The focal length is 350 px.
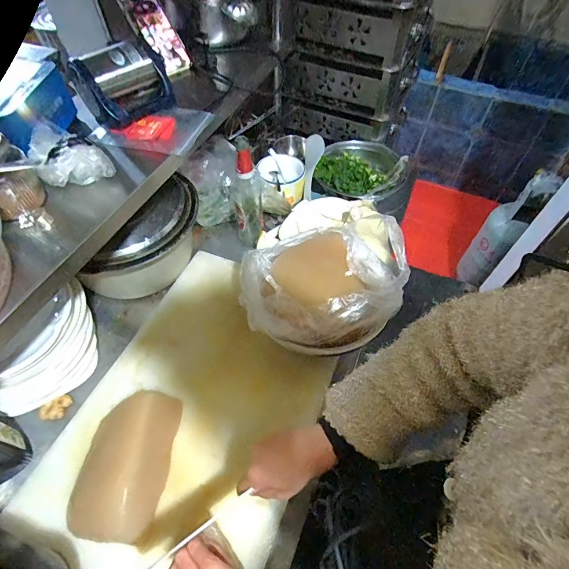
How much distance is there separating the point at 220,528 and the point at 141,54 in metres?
0.785

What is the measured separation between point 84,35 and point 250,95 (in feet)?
1.368

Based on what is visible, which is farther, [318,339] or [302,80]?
[302,80]

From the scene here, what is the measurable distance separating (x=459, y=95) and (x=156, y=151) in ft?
6.907

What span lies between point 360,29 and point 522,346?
84.2cm

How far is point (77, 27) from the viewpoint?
852 mm

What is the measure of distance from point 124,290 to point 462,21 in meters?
2.540

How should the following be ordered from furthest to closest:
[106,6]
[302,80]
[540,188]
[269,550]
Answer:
1. [540,188]
2. [302,80]
3. [106,6]
4. [269,550]

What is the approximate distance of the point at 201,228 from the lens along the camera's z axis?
2.947 feet

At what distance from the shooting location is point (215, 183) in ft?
2.652

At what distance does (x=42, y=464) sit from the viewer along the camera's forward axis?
22.66 inches

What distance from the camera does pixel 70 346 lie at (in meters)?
0.623

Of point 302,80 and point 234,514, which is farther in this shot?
point 302,80

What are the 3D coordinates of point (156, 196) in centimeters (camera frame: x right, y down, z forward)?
(-25.1, -17.2, 69.5)

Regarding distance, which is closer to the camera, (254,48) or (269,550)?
(269,550)

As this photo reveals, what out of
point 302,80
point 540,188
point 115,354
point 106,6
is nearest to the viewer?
point 115,354

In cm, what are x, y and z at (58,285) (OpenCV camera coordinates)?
(-37.4, 0.1, 58.8)

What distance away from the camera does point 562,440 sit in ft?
0.712

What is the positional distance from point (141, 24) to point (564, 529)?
950mm

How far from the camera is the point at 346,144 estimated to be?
1.005 metres

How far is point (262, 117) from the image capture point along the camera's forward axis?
3.235ft

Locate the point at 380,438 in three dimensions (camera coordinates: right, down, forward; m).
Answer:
(0.109, 0.175, 0.401)

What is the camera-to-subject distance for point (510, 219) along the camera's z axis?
1495 millimetres
